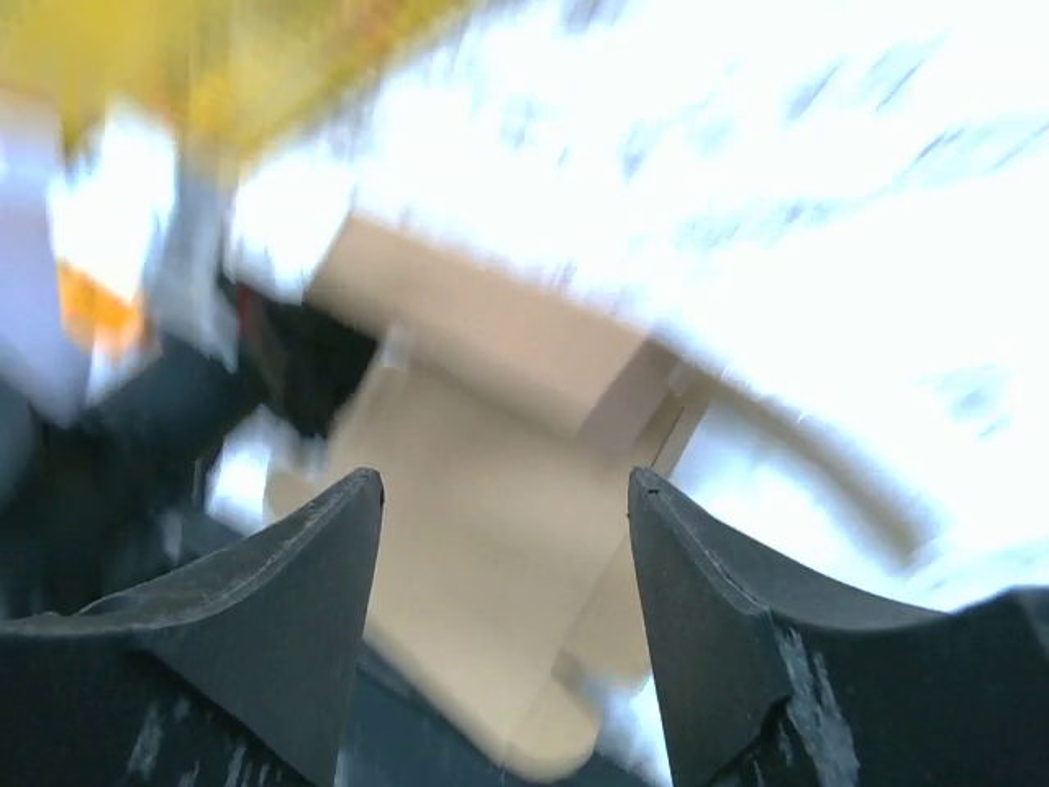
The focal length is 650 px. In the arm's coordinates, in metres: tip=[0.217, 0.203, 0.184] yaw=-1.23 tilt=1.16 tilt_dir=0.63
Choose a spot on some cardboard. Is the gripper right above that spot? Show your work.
Cardboard: pixel (581, 373)
Going straight down, the gripper lands at: (724, 504)
Error right in the image ≈ -0.016 m
Error up in the image ≈ 0.042 m
Image right, in the arm's axes = (cos(yaw), sin(yaw)) = (cos(-1.23), sin(-1.23)) = (0.334, -0.942)
Image up, in the arm's axes = (-sin(yaw), cos(yaw)) = (0.942, 0.334)
Move = error right × image right + error up × image up = -0.016 × (0.334, -0.942) + 0.042 × (0.942, 0.334) = (0.034, 0.029) m
Goal = tip + move = (0.217, 0.203) + (0.034, 0.029) = (0.251, 0.232) m
Distance to move = √(0.034² + 0.029²) = 0.045 m
Lined up (within 0.02 m)? 0.045 ≥ 0.02, so no
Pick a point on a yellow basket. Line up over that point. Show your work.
Yellow basket: pixel (238, 72)
Going straight down, the gripper lands at: (724, 504)
Error right in the image ≈ -0.282 m
Error up in the image ≈ 0.292 m
Image right, in the arm's axes = (cos(yaw), sin(yaw)) = (cos(-1.23), sin(-1.23)) = (0.334, -0.942)
Image up, in the arm's axes = (-sin(yaw), cos(yaw)) = (0.942, 0.334)
Move = error right × image right + error up × image up = -0.282 × (0.334, -0.942) + 0.292 × (0.942, 0.334) = (0.181, 0.363) m
Goal = tip + move = (0.217, 0.203) + (0.181, 0.363) = (0.398, 0.566) m
Distance to move = √(0.181² + 0.363²) = 0.406 m
Lined up before moving (within 0.02 m)? 0.406 ≥ 0.02, so no
